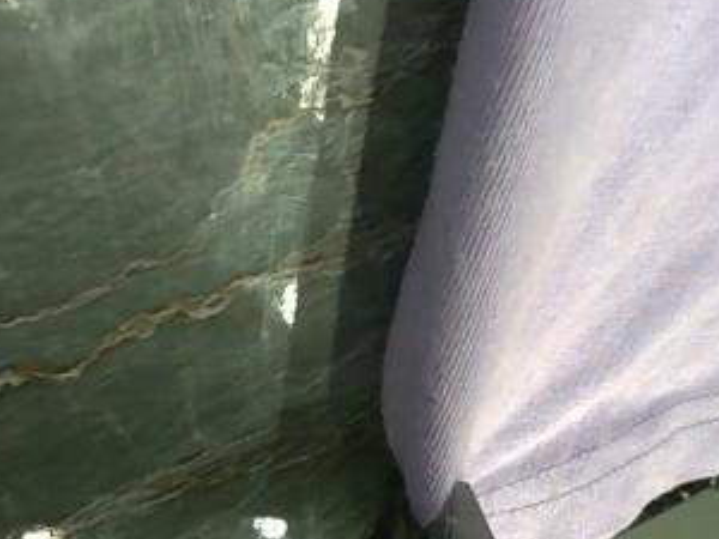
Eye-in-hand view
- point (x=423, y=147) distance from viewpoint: 11 cm
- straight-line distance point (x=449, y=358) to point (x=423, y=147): 3 cm
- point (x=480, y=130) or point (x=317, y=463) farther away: Point (x=317, y=463)
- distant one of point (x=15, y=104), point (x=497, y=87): Point (x=497, y=87)
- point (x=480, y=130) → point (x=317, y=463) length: 5 cm
